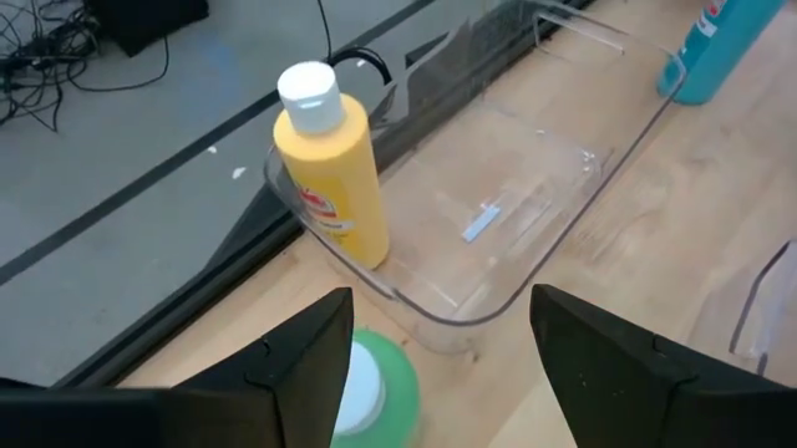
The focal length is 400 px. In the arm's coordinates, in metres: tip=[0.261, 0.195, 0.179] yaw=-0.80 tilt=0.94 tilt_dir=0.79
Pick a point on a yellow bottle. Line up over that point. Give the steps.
Yellow bottle: pixel (321, 136)
Going straight down, the gripper lands at: (426, 413)
Gap right in the picture ≈ -0.052 m
Gap up in the picture ≈ 0.107 m
Picture right, in the arm's axes = (cos(yaw), sin(yaw)) = (cos(-0.80), sin(-0.80)) = (0.697, -0.717)
Picture up, in the arm's axes = (-sin(yaw), cos(yaw)) = (0.717, 0.697)
Move = gap right · picture right + gap up · picture up = -0.052 · (0.697, -0.717) + 0.107 · (0.717, 0.697) = (0.040, 0.112) m
New position = tip + move = (0.261, 0.195) + (0.040, 0.112) = (0.301, 0.307) m
Distance to move = √(0.040² + 0.112²) = 0.119 m
Already lined up (within 0.02 m)? 0.119 ≥ 0.02, so no
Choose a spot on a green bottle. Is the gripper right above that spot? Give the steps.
Green bottle: pixel (380, 403)
Going straight down, the gripper lands at: (426, 413)
Gap right in the picture ≈ -0.018 m
Gap up in the picture ≈ -0.021 m, after correcting for the viewing angle (in raw pixels, the point is above the landing spot)
Picture right, in the arm's axes = (cos(yaw), sin(yaw)) = (cos(-0.80), sin(-0.80)) = (0.697, -0.717)
Picture up, in the arm's axes = (-sin(yaw), cos(yaw)) = (0.717, 0.697)
Move = gap right · picture right + gap up · picture up = -0.018 · (0.697, -0.717) + (-0.021) · (0.717, 0.697) = (-0.028, -0.002) m
New position = tip + move = (0.261, 0.195) + (-0.028, -0.002) = (0.233, 0.193) m
Distance to move = √((-0.028)² + (-0.002)²) = 0.028 m
Lined up (within 0.02 m)? 0.028 ≥ 0.02, so no
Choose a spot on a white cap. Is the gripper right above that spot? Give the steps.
White cap: pixel (308, 91)
Going straight down, the gripper lands at: (426, 413)
Gap right in the picture ≈ -0.055 m
Gap up in the picture ≈ 0.113 m
Picture right, in the arm's axes = (cos(yaw), sin(yaw)) = (cos(-0.80), sin(-0.80)) = (0.697, -0.717)
Picture up, in the arm's axes = (-sin(yaw), cos(yaw)) = (0.717, 0.697)
Move = gap right · picture right + gap up · picture up = -0.055 · (0.697, -0.717) + 0.113 · (0.717, 0.697) = (0.043, 0.118) m
New position = tip + move = (0.261, 0.195) + (0.043, 0.118) = (0.304, 0.313) m
Distance to move = √(0.043² + 0.118²) = 0.126 m
Lined up (within 0.02 m)? 0.126 ≥ 0.02, so no
